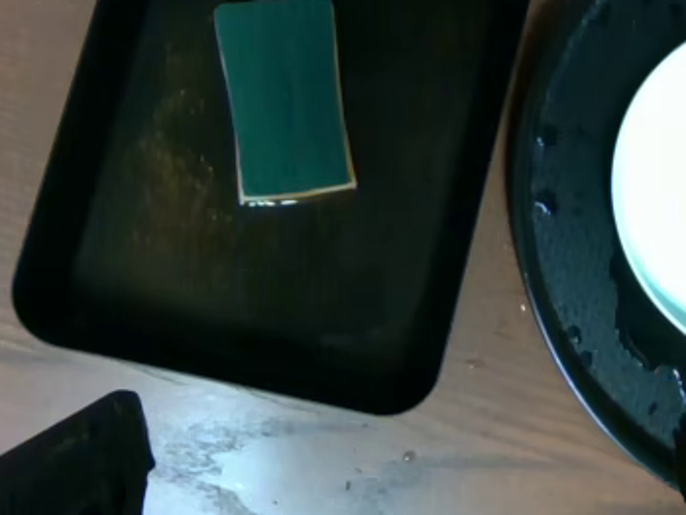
**the sponge near (276, 34), width**
0.049 m.

**How long is the sponge near (276, 34)?**
0.092 m.

**Range to the sponge near (276, 34)?**
0.291 m.

